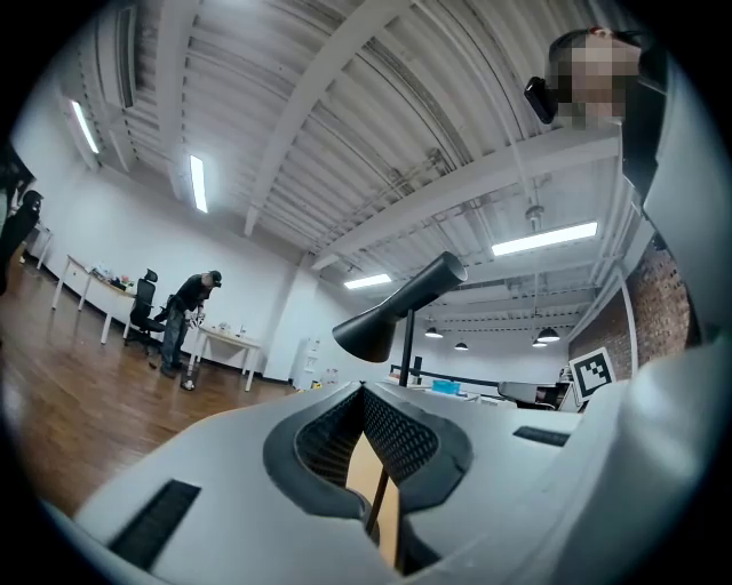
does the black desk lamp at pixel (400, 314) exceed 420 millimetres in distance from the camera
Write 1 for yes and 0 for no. 0
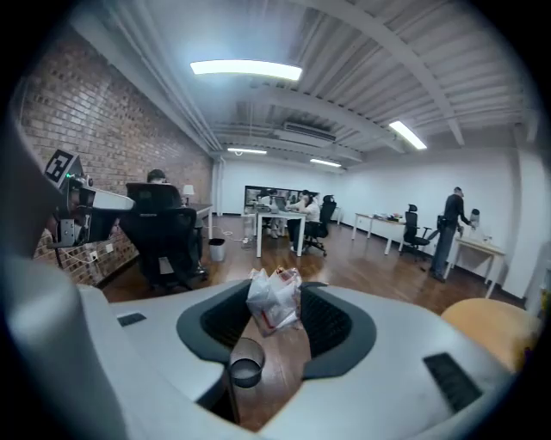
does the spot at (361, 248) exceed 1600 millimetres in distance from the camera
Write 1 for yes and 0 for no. 1
